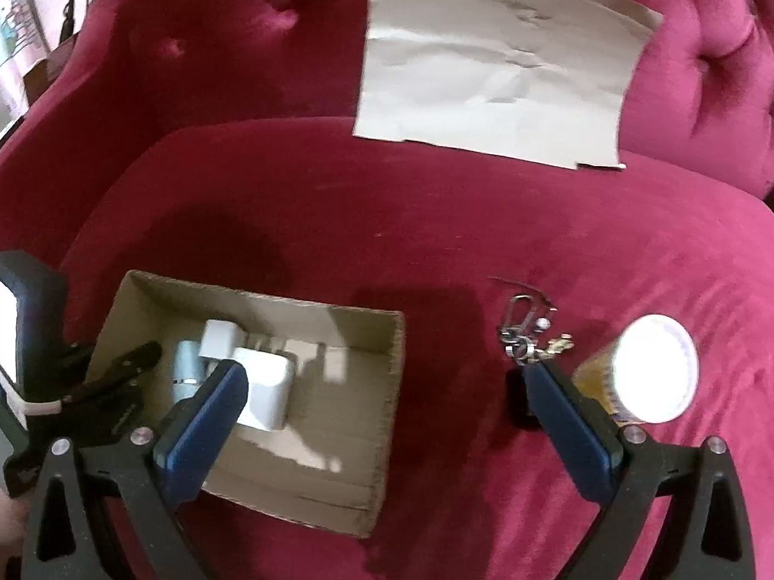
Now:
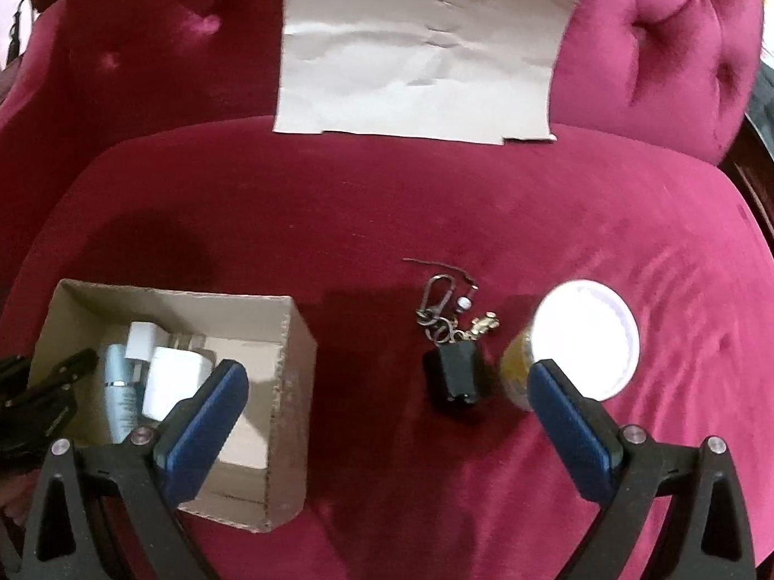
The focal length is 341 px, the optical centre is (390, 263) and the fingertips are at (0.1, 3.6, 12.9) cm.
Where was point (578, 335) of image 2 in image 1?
[651, 365]
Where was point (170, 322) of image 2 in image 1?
[250, 323]
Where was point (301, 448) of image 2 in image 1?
[387, 455]
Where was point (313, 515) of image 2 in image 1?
[388, 517]
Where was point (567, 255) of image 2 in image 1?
[633, 283]
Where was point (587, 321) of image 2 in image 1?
[659, 352]
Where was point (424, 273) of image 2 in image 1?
[506, 292]
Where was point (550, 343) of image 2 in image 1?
[630, 370]
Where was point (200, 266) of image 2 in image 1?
[277, 266]
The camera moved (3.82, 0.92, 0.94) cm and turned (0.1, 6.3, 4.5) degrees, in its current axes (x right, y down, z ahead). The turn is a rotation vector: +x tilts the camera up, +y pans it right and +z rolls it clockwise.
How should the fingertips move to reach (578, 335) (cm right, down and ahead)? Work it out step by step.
Match in image 1: (651, 365)
Lens distortion: too large to triangulate
Depth: about 14.6 cm
Right of the camera: about 9.2 cm
Down from the camera: about 3.6 cm
Offset = (right, down, depth) - fingertips = (9.2, 3.6, 14.6) - (0.1, 3.6, 12.9) = (9.1, 0.0, 1.7) cm
Between the fingers? no
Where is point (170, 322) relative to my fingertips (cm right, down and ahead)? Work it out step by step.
Match in image 1: (250, 323)
Lens distortion: too large to triangulate
Depth: about 20.6 cm
Right of the camera: about -15.8 cm
Down from the camera: about 4.3 cm
Offset = (right, down, depth) - fingertips = (-15.8, 4.3, 20.6) - (0.1, 3.6, 12.9) = (-15.9, 0.7, 7.7) cm
Between the fingers? no
